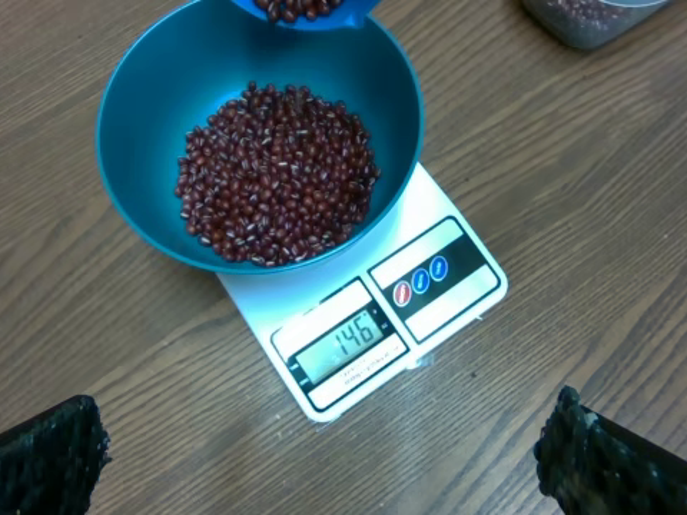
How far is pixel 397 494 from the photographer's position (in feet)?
0.911

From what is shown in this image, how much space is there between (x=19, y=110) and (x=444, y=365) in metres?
0.376

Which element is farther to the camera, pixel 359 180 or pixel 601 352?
pixel 601 352

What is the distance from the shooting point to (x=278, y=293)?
0.293 metres

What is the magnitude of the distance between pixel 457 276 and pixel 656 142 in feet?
0.625

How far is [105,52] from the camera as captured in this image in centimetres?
37.4

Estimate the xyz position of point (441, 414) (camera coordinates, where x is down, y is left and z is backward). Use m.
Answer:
(0.098, -0.061, -0.291)

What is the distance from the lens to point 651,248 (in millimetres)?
321

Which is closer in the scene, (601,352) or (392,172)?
(392,172)

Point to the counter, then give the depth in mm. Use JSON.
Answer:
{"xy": [15, 356], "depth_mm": 302}

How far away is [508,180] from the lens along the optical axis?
0.337m

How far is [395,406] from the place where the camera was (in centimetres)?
29.2

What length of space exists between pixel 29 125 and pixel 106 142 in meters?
0.177

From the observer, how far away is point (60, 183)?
340mm

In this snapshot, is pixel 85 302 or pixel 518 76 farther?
pixel 518 76

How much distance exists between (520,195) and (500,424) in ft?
0.514

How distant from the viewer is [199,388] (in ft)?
0.970

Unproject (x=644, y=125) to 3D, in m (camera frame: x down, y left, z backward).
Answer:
(-0.099, -0.224, -0.349)
